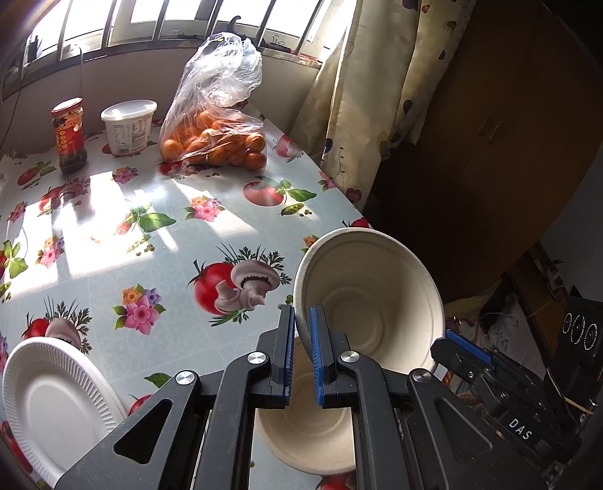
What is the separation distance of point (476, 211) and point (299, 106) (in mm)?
764

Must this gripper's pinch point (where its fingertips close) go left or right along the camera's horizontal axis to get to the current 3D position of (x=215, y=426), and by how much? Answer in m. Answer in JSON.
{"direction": "left", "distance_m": 0.022}

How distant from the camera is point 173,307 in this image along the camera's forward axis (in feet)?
0.69

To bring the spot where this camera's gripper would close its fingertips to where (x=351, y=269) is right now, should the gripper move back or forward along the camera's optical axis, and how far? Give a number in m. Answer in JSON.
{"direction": "forward", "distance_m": 0.054}

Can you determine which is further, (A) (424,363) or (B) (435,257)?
(B) (435,257)

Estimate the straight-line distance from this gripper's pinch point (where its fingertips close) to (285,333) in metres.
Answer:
0.04

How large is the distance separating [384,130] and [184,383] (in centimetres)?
60.1

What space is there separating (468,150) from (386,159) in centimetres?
38.7

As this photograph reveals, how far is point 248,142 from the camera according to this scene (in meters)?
0.38

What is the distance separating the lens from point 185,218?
0.940ft

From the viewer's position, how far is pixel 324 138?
27.26 inches

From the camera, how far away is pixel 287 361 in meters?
0.08

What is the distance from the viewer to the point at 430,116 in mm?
728

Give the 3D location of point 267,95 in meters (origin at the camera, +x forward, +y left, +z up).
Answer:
(0.584, 0.100, 0.478)

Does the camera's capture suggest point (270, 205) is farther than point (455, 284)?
No

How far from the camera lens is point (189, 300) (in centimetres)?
22.1

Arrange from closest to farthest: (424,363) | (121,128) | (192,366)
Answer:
(424,363) → (192,366) → (121,128)

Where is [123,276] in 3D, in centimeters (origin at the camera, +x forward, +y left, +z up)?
(20.4, 19.9, -2.6)

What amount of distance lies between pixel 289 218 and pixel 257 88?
0.49m

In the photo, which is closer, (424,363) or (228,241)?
(424,363)

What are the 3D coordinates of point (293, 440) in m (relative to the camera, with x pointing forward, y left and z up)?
(0.148, 0.005, -0.158)

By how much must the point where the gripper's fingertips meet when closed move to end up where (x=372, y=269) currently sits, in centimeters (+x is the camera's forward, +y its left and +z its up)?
(6.0, -6.3, 2.0)

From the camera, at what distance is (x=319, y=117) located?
0.64 meters

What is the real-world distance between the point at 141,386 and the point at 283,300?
18.3cm

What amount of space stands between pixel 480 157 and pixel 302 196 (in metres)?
0.76

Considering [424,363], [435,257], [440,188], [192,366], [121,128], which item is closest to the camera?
[424,363]

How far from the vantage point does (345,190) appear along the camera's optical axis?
59.2 centimetres
